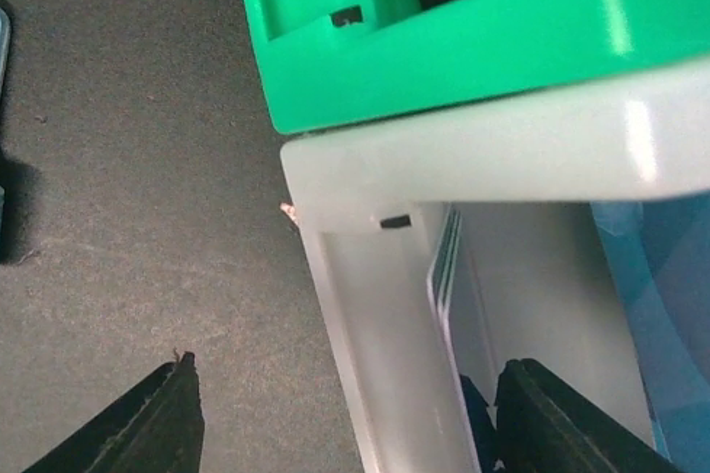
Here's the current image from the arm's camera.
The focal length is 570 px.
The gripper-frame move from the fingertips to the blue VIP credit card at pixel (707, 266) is 6.7 cm right, 1.3 cm up and 1.8 cm forward.
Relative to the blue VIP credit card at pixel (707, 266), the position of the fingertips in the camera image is lower.
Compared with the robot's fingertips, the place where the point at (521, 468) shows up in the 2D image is lower.
